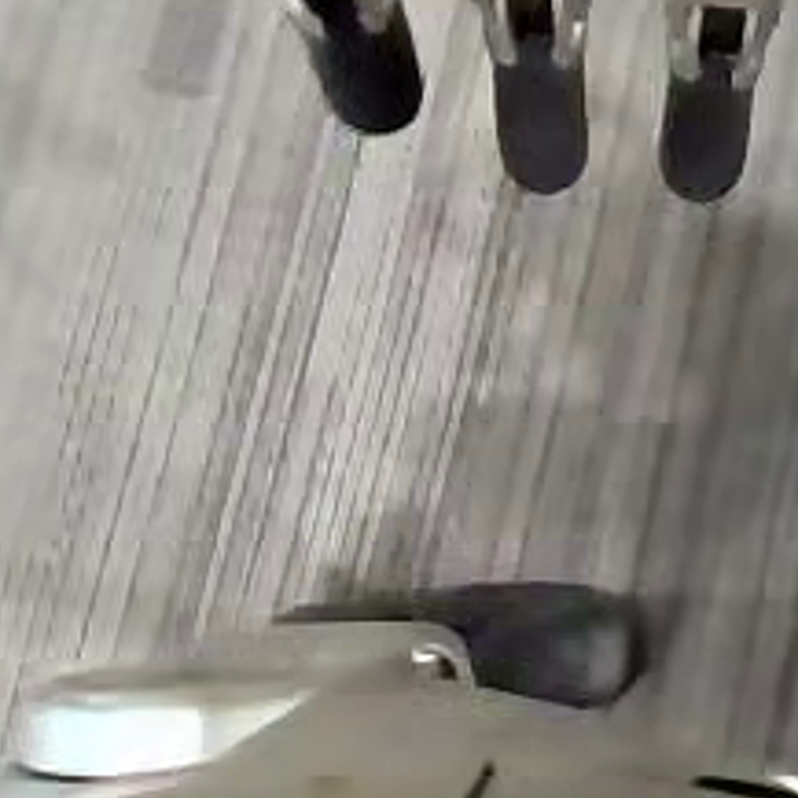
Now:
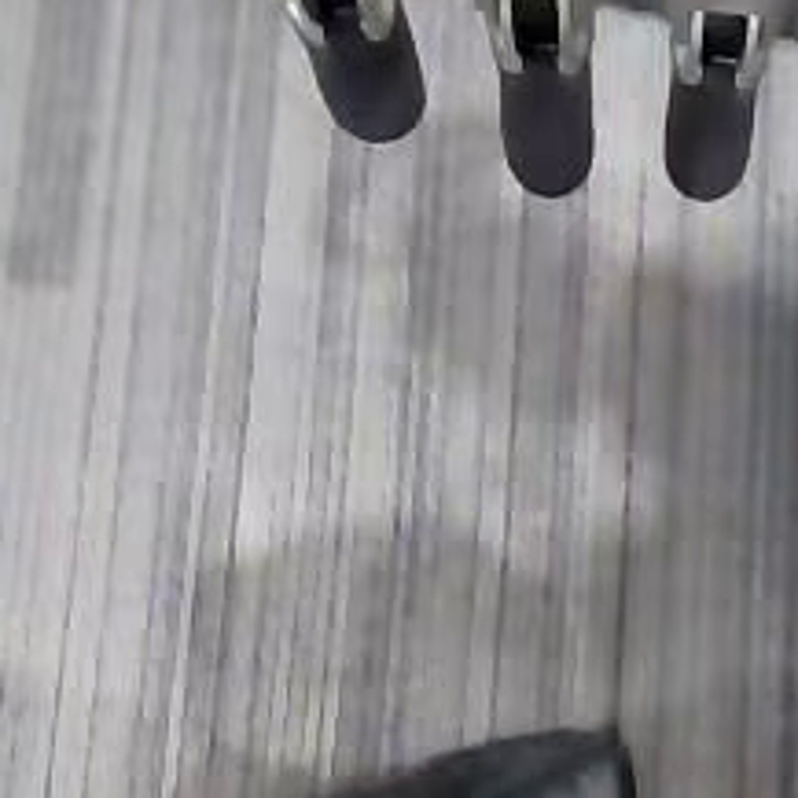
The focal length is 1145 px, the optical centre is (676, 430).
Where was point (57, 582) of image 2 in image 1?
[144, 363]
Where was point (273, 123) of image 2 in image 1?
out of view
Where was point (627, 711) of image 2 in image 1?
[646, 585]
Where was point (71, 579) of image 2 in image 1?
[158, 362]
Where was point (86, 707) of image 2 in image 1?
[152, 481]
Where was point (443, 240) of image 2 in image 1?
hidden
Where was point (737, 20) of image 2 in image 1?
on the gripper
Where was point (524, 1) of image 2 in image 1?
on the gripper
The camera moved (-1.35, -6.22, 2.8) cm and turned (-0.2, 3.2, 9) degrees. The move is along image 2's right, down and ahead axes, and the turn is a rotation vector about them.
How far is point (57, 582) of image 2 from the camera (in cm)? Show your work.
Match in image 1: (144, 363)
Lens distortion: small
Corrected for the turn = (144, 363) rotated by (0.2, -3.2, -9) degrees = (60, 449)
Disparity in y = 449 - 582 = -133 px
Pixels from centre = 449 - 430 = 19 px
Depth = (focal length * move down - pixels from centre * move ahead) / disparity = (1145 * (-6.22) - 19 * 2.8) / (-133) = (-7121.9 - 53.2) / (-133) = -7175.1 / (-133) = 53.9 cm
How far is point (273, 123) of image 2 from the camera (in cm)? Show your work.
Match in image 1: out of view, so can't triangulate
Estimated depth ~ 58.2 cm
